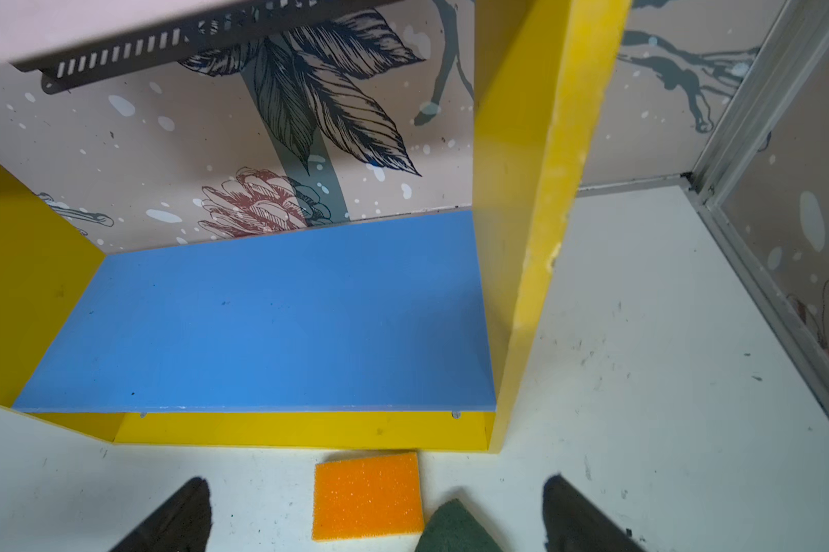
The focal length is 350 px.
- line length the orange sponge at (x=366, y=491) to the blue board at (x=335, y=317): 176 mm
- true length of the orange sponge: 112 mm
